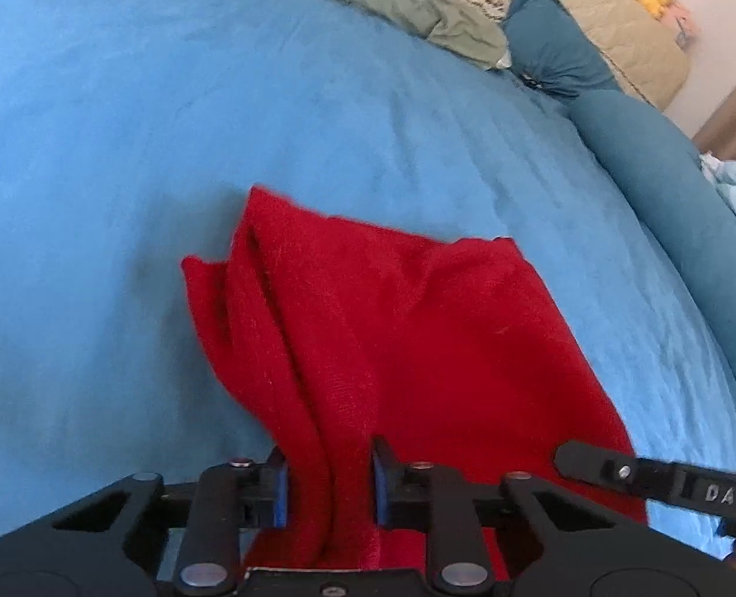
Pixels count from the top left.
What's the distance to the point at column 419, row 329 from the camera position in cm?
About 21 cm.
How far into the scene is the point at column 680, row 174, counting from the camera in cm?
About 71 cm.
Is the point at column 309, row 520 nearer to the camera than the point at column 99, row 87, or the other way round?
The point at column 309, row 520.
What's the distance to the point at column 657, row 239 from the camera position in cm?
About 72 cm.
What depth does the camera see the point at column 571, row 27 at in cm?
About 112 cm.
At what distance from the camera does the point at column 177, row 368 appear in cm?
About 17 cm.
